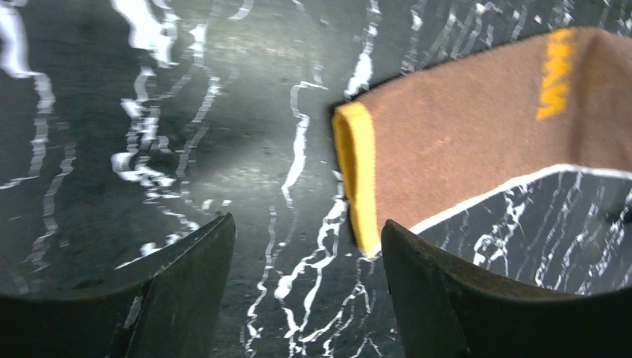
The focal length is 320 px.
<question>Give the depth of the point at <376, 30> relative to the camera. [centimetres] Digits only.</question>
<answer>20.4</answer>
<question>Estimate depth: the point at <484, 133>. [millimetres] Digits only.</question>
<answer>271</answer>
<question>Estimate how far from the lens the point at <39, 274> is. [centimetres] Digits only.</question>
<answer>17.3</answer>
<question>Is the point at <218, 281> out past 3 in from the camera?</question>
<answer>Yes</answer>
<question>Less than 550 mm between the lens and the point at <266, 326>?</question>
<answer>Yes</answer>
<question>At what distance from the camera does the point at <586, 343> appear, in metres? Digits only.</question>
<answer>0.040</answer>
